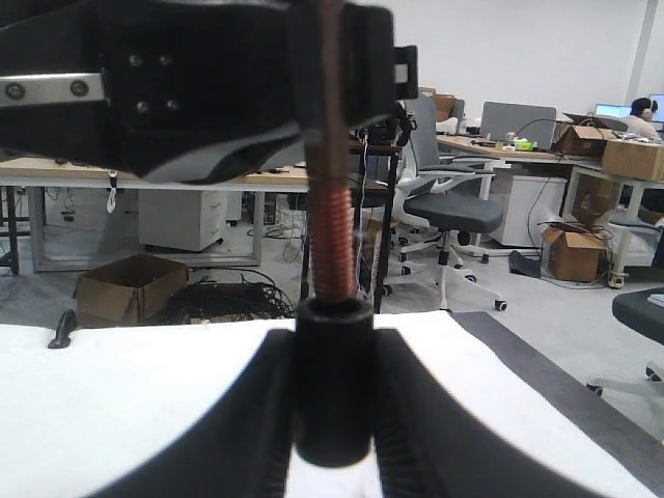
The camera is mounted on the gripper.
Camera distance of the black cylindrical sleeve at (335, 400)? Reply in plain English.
The z-distance from the camera to the black cylindrical sleeve at (335, 400) is 4.1 inches.
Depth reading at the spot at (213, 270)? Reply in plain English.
The depth of the spot at (213, 270) is 110.4 inches.
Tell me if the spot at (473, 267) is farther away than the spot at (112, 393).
Yes.
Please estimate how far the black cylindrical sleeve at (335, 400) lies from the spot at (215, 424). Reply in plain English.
The distance from the black cylindrical sleeve at (335, 400) to the spot at (215, 424) is 1.3 inches.
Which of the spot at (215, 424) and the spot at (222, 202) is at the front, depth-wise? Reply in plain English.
Between the spot at (215, 424) and the spot at (222, 202), the one more in the foreground is the spot at (215, 424).
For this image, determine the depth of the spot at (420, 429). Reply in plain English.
Seen from the camera, the spot at (420, 429) lies at a depth of 3.0 inches.
